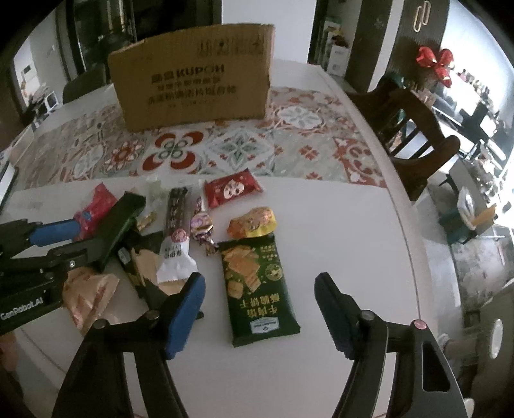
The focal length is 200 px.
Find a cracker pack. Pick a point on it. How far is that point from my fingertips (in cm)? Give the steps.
Where the fingertips would meet: at (261, 276), depth ≈ 12.9 cm
Cracker pack: at (260, 289), depth ≈ 14.2 cm
Ahead = object depth - fingertip depth = 14.2 - 12.9 = 1.3 cm
Right of the fingertips ≈ -0.1 cm
Down from the fingertips ≈ 1.4 cm
Distance = sqrt(ahead^2 + right^2 + down^2) = sqrt(1.3^2 + (-0.1)^2 + 1.4^2) = 1.9 cm
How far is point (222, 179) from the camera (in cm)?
18.6
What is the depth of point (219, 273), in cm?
15.8
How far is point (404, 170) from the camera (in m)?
0.310
